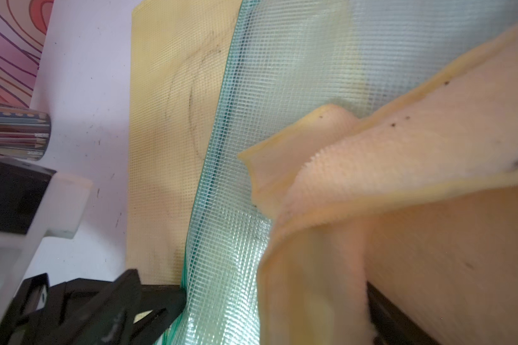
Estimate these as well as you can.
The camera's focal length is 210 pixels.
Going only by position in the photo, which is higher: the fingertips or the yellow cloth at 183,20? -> In the photo, the yellow cloth at 183,20 appears higher than the fingertips.
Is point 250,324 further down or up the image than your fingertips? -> In the image, point 250,324 appears further down.
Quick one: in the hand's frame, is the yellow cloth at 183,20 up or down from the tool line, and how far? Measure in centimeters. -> Shift 11 cm up.
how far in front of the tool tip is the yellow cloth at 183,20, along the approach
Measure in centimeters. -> Something like 20 cm.
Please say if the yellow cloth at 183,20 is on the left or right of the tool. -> Left!
